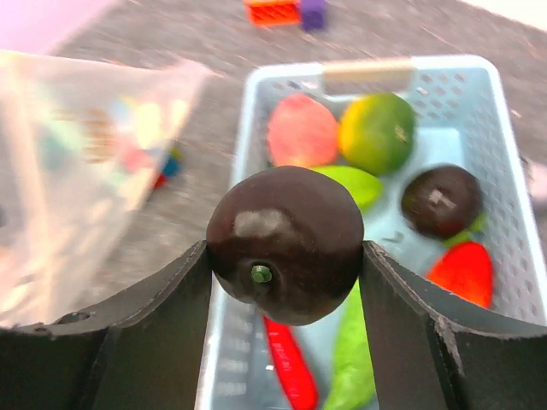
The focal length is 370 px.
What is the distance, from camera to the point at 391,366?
3.83 inches

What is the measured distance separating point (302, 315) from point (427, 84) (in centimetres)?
27.4

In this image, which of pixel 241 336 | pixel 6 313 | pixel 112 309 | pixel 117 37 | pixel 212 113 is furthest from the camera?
pixel 117 37

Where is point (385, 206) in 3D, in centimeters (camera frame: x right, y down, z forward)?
(10.7, 0.1, 34.6)

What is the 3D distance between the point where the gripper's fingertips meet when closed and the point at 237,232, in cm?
3.3

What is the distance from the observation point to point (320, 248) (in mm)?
121

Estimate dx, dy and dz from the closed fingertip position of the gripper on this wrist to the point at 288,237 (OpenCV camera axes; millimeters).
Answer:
(0, -7, -30)

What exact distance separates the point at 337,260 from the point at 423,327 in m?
0.052

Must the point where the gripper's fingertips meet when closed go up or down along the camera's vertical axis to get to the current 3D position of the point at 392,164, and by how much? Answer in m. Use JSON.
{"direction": "up", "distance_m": 0.051}

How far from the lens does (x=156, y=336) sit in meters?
0.083

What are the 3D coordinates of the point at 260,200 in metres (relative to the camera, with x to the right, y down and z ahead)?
(-0.004, -0.002, 0.124)

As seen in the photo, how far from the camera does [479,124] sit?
31.4cm

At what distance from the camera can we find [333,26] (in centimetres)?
46.6

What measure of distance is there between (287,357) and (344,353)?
0.042 m

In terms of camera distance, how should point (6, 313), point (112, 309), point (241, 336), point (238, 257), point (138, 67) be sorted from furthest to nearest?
1. point (138, 67)
2. point (6, 313)
3. point (241, 336)
4. point (238, 257)
5. point (112, 309)

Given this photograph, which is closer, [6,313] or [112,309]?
[112,309]

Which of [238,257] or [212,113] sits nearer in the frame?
[238,257]

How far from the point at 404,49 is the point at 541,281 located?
0.313 m

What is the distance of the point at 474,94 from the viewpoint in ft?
1.061

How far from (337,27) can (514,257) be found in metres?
0.350

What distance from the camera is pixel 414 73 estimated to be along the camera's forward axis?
0.315 metres

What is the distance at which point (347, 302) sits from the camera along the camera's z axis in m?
0.284

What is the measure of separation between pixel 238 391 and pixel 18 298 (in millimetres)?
237

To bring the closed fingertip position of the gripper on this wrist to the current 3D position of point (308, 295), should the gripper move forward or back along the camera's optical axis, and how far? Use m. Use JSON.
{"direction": "back", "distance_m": 0.024}

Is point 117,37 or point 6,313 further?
point 117,37

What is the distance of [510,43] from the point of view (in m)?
0.406

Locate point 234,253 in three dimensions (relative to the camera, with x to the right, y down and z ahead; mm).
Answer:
(-13, 16, 124)
